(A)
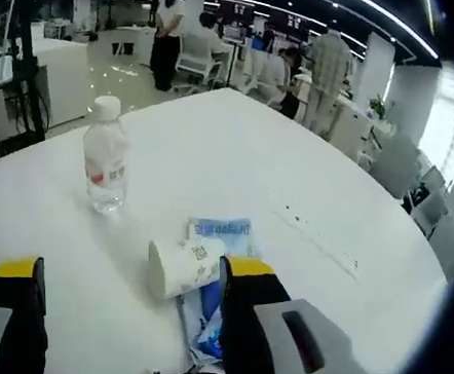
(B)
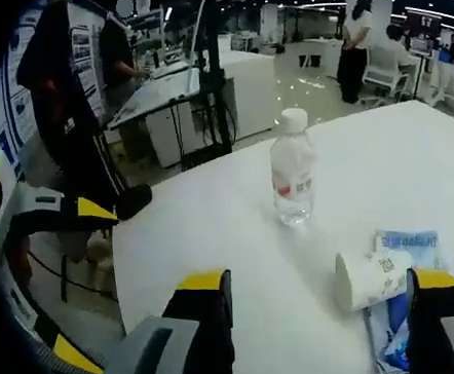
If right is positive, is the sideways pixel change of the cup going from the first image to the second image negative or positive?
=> positive
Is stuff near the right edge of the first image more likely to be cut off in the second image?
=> yes
